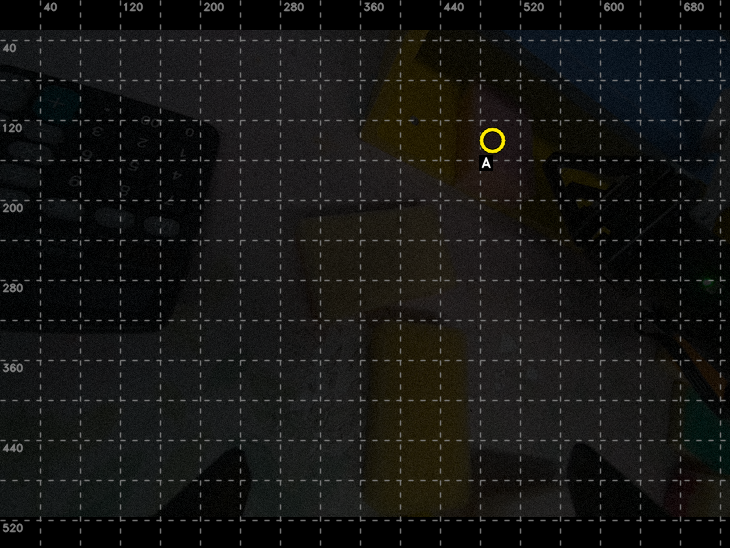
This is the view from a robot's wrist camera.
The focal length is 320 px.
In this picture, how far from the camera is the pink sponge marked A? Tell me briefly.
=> That's 29.7 cm.
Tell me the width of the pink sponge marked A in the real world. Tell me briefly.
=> Around 7.7 cm across.
